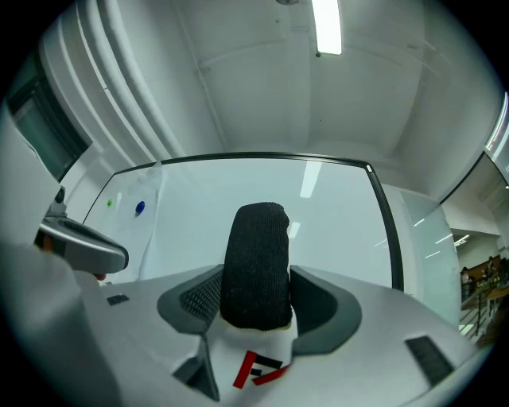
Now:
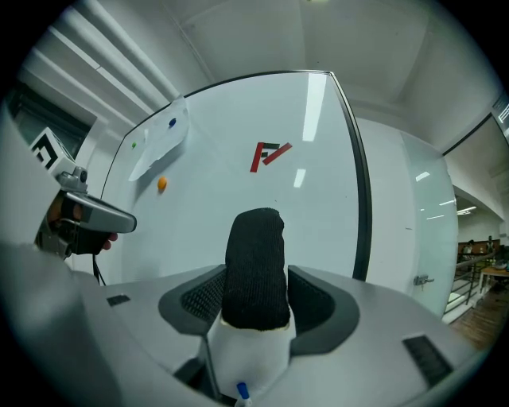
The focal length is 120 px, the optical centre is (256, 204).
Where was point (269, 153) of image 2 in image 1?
[263, 372]
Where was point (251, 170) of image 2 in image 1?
[234, 384]
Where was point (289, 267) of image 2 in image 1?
on the gripper
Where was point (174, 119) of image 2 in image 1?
[142, 205]
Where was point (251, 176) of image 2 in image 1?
[234, 389]
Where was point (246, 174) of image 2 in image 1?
[226, 385]
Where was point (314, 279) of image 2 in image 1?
on the gripper
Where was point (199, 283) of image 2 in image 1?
on the gripper
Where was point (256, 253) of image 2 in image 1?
on the gripper
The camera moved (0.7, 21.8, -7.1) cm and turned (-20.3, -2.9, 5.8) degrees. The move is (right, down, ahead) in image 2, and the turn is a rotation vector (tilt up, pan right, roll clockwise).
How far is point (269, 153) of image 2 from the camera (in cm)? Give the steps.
In image 1: (263, 372)
Lens distortion: too large to triangulate
Depth ≈ 18.1 cm
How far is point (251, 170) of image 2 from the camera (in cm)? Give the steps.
In image 1: (234, 384)
Lens distortion: too large to triangulate
Depth ≈ 18.1 cm
